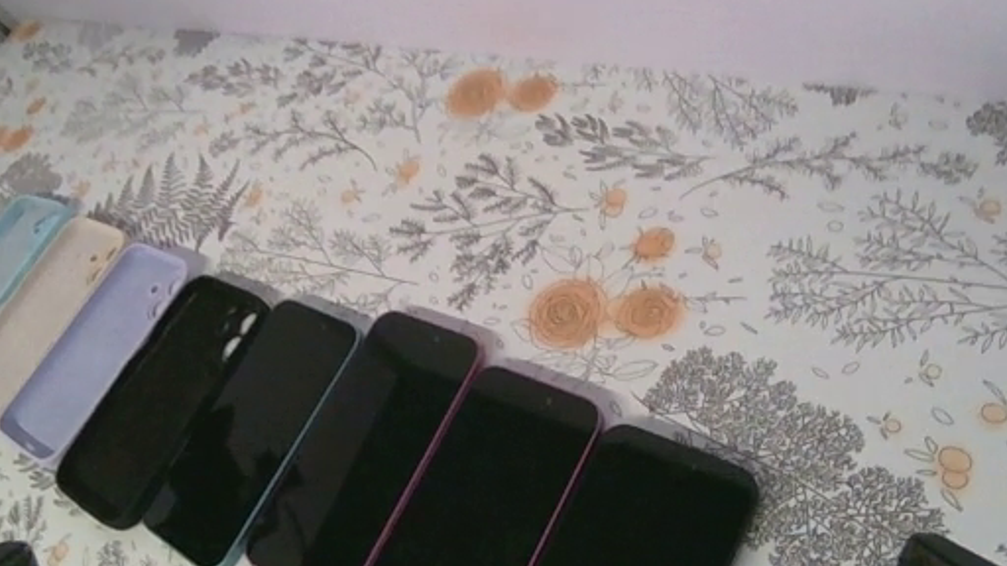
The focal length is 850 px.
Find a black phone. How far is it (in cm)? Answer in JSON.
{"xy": [384, 413], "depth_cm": 42.2}
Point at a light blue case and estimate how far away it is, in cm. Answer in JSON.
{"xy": [24, 228], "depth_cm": 66.3}
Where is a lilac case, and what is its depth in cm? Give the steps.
Pixel: (48, 413)
Opposite edges: (23, 449), (164, 252)
Apparent size = √((164 − 23)² + (449 − 252)²) = 242 px
True size ≈ 15.2 cm
Depth = focal length × true size ÷ apparent size = 850 × 15.2 ÷ 242 = 53.4 cm
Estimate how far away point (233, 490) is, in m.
0.438
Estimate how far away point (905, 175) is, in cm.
38.5
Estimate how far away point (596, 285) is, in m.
0.422
